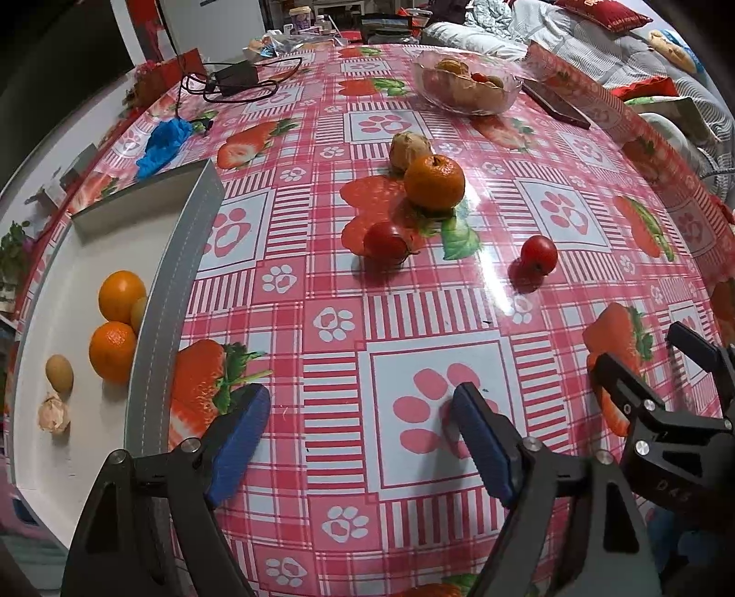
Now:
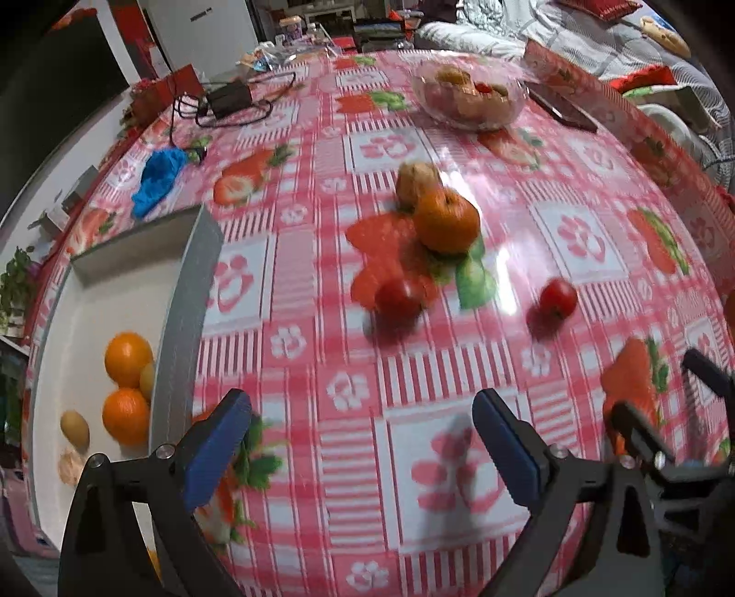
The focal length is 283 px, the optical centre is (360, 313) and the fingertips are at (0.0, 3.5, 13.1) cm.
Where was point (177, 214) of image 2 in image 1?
[182, 170]
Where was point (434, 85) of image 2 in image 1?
[433, 72]
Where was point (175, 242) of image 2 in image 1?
[175, 200]
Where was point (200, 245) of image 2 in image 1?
[203, 195]
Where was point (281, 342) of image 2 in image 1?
[273, 279]
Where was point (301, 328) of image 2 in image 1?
[292, 268]
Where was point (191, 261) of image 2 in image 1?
[192, 209]
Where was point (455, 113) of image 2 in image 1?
[450, 99]
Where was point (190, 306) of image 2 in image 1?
[188, 247]
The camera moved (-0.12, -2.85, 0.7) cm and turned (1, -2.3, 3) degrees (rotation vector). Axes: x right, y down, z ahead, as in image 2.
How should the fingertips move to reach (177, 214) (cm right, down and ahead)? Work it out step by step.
In image 1: (182, 170)
Lens distortion: too large to triangulate
Depth: about 16.4 cm
Right of the camera: about -13.3 cm
Down from the camera: about -7.2 cm
From the fingertips = (right, down, depth) - fingertips = (-13.3, -7.2, 16.4) - (0.0, 3.5, 13.1) = (-13.3, -10.7, 3.3) cm
Would closing now pinch that exact spot? no
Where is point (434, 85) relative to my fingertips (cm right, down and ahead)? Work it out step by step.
In image 1: (433, 72)
Lens distortion: too large to triangulate
Depth: about 18.7 cm
Right of the camera: about 6.7 cm
Down from the camera: about -20.7 cm
From the fingertips = (right, down, depth) - fingertips = (6.7, -20.7, 18.7) - (0.0, 3.5, 13.1) = (6.7, -24.2, 5.6) cm
Would closing now pinch that exact spot? no
